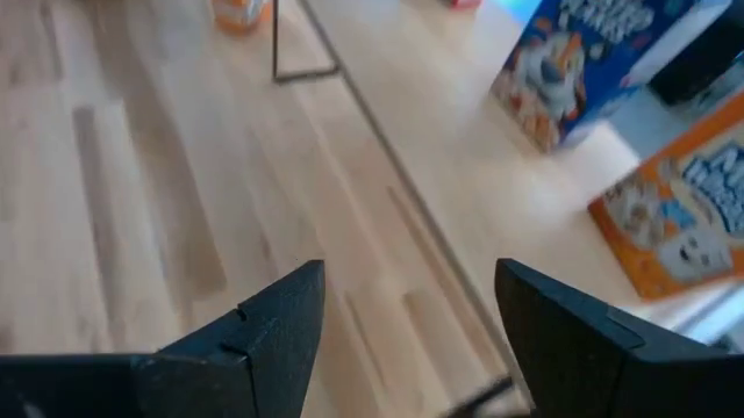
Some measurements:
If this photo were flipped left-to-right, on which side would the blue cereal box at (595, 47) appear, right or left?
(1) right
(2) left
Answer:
(2) left
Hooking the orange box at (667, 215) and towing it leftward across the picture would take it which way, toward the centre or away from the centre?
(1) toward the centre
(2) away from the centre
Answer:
(1) toward the centre
